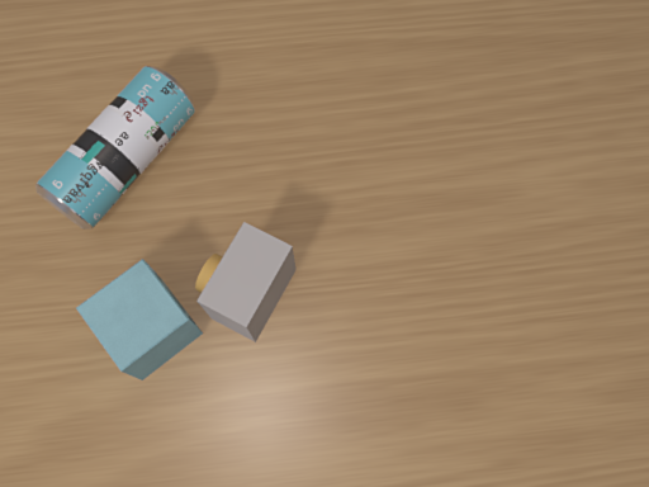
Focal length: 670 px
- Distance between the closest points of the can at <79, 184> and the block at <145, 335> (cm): 6 centimeters
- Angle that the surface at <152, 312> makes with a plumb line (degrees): 90°
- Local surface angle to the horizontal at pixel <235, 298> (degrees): 0°
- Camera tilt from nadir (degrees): 18°
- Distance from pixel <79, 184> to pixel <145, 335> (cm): 13 centimeters
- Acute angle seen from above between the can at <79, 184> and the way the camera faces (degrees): 37°
